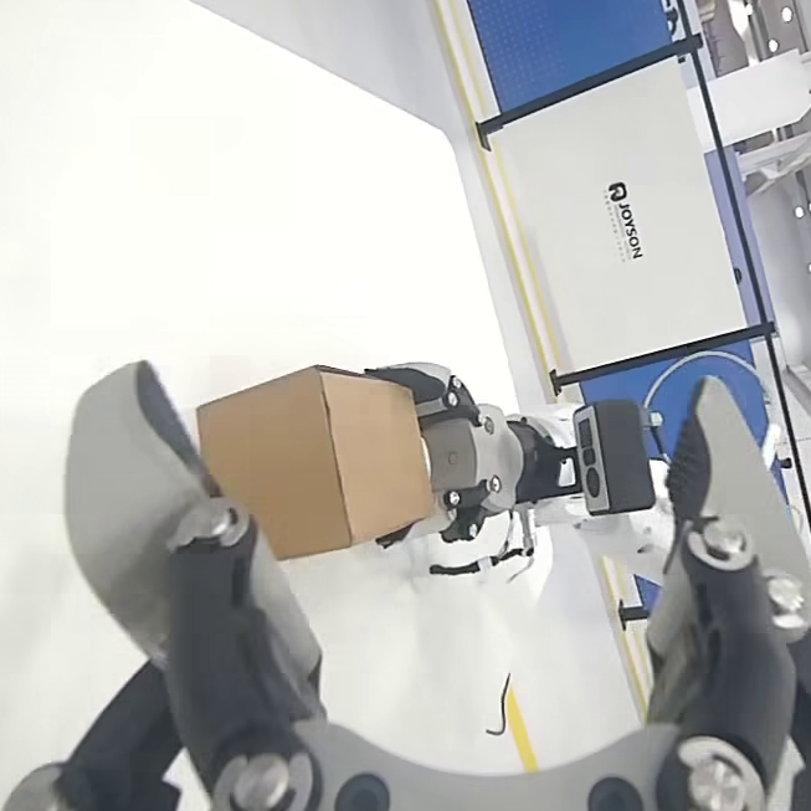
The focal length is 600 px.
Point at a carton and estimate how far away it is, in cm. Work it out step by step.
Pixel: (314, 463)
Edges: (289, 374), (347, 548)
Apparent size = √((347 − 289)² + (548 − 374)²) = 183 px
Real size ≈ 8.4 cm
Distance from the camera = focal length × real size ÷ apparent size = 600 × 8.4 ÷ 183 = 27.5 cm
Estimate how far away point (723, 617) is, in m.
0.07
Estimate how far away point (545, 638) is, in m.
2.39
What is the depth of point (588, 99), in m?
2.82
